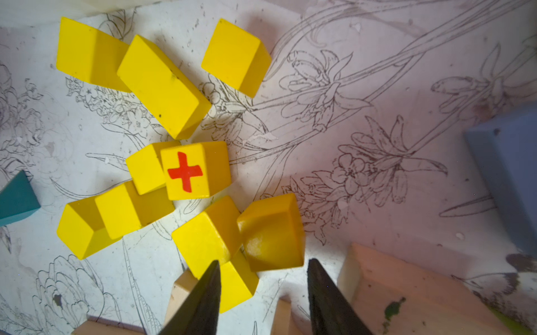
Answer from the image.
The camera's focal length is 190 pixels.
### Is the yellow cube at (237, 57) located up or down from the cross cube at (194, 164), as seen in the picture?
Up.

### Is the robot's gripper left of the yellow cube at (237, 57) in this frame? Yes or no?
No.

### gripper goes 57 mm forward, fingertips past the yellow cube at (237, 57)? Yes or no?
Yes.

